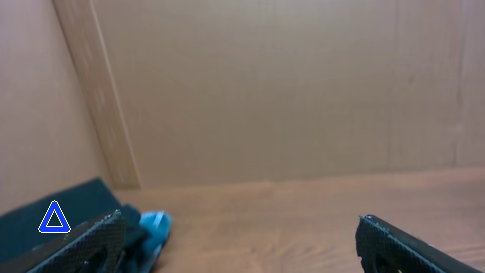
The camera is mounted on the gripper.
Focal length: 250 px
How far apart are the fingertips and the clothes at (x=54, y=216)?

0.357m

